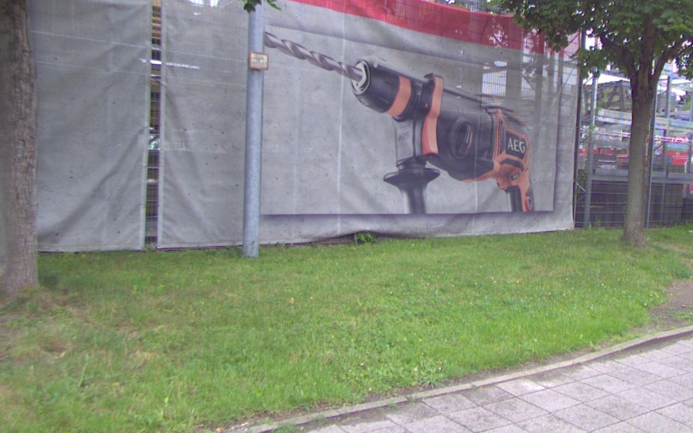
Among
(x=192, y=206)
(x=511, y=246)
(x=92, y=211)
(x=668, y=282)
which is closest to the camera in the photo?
(x=668, y=282)

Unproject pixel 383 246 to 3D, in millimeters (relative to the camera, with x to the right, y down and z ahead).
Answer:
(554, 423, 8988)

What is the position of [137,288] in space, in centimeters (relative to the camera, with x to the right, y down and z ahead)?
(-189, 63, 591)

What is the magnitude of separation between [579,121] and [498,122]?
7.27ft

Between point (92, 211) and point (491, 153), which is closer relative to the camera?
point (92, 211)

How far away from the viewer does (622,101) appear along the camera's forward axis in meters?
13.2

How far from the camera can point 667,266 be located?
25.7 ft

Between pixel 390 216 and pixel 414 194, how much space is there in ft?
1.90

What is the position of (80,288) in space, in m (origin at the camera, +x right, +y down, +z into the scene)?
(-2.30, 0.60, 5.71)

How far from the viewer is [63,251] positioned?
7.57m

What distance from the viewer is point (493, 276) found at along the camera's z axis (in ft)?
23.1

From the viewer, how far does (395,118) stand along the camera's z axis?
9653 millimetres

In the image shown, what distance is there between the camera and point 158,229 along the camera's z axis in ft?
26.2

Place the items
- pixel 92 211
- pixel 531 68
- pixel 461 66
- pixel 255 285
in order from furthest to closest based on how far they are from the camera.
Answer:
1. pixel 531 68
2. pixel 461 66
3. pixel 92 211
4. pixel 255 285

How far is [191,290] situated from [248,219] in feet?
6.95

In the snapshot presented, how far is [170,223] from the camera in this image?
8.17 metres

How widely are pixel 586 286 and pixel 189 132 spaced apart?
524 cm

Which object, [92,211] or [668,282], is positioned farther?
[92,211]

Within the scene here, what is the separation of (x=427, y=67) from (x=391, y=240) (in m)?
2.79

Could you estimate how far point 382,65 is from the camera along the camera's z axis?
943 centimetres

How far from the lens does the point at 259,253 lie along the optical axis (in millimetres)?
8160

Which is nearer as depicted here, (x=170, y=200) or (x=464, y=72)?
(x=170, y=200)

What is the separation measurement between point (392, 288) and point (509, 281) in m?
1.49
